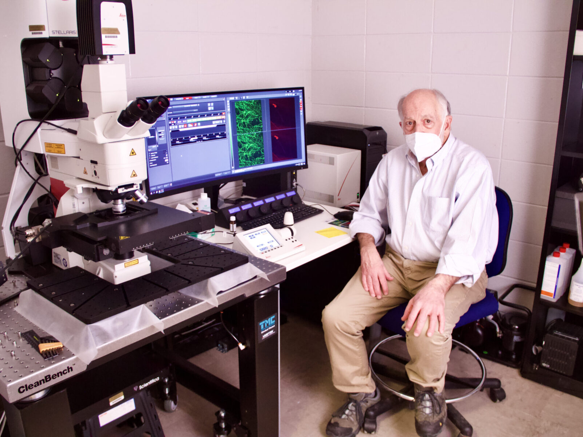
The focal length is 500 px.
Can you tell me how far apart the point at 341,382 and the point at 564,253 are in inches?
44.8

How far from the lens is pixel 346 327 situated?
1964mm

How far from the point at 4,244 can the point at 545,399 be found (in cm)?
223

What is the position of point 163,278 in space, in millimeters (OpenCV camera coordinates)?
(-367, 173, 1441)

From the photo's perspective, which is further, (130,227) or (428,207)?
(428,207)

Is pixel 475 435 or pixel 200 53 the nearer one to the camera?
pixel 475 435

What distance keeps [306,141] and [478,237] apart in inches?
37.8

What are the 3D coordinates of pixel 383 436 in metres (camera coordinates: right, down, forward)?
(0.36, 0.86, 1.98)

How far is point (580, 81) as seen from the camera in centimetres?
209

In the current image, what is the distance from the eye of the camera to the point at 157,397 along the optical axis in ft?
7.27

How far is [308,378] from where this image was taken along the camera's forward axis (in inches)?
91.7

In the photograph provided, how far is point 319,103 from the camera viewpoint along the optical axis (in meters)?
3.03

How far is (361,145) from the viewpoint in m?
2.59

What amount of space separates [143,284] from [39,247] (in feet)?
1.46

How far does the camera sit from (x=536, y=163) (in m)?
2.33

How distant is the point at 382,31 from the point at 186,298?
6.18 feet

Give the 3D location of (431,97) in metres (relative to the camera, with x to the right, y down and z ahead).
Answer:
(0.55, -0.48, 1.99)

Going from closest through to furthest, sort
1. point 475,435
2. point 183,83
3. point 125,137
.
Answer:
point 125,137
point 475,435
point 183,83

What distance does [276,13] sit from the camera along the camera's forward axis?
8.87ft

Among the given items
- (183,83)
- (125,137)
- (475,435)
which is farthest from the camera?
(183,83)

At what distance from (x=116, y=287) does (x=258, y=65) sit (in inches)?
65.3

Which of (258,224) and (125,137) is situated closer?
(125,137)

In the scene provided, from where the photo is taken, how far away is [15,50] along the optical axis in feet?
4.81
